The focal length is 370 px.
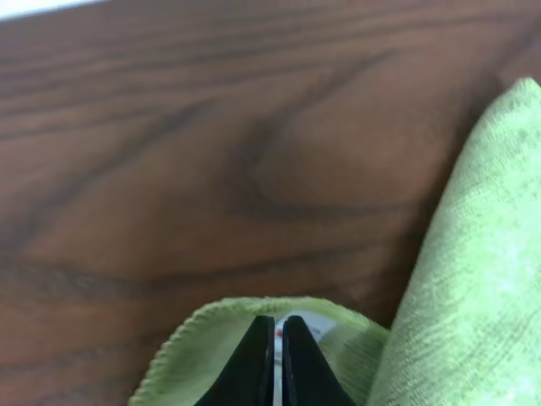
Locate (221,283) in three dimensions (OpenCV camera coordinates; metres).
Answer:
(-0.018, 0.030, 0.137)

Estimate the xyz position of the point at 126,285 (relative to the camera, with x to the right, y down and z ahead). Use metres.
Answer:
(-0.052, 0.030, 0.134)

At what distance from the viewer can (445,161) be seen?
0.160m

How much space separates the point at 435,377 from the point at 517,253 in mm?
64

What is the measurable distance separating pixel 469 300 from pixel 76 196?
0.149m

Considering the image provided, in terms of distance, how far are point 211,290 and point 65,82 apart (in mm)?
108

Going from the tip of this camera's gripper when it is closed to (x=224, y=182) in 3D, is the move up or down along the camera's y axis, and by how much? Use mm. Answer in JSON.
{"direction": "up", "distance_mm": 42}

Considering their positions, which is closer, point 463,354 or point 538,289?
point 463,354

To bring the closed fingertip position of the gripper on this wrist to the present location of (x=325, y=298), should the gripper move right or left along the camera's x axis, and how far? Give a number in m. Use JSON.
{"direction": "right", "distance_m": 0.020}

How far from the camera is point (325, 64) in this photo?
170 mm

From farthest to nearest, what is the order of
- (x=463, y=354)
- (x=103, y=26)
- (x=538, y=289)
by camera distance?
(x=103, y=26)
(x=538, y=289)
(x=463, y=354)

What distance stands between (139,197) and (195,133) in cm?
3.5

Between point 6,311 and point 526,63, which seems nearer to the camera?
point 6,311

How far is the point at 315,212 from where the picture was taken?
148mm

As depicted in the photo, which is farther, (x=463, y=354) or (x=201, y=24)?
(x=201, y=24)

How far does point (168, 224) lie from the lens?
0.466 feet

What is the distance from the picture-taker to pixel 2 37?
16.2 cm

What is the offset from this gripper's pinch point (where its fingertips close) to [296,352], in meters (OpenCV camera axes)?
(0.004, -0.005, -0.024)

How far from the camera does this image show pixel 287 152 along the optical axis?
6.11 inches

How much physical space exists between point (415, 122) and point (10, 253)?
17.3 centimetres

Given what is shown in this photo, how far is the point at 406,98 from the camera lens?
0.168m

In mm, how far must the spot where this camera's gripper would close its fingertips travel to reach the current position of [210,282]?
48

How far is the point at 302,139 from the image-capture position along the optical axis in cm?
15.8

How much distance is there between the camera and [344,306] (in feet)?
0.452

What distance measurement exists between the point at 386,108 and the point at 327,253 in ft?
0.239

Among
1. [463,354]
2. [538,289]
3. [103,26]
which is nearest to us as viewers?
[463,354]

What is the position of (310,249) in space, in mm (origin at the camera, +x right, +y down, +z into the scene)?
(16, 18, 144)
